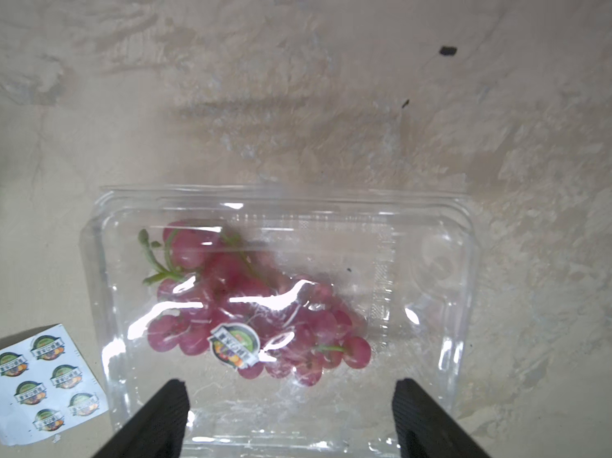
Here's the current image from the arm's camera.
gripper advance to level with the red-grape box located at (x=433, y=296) (inches) = 3.6
the red-grape box sideways correction (inches) = right by 3.8
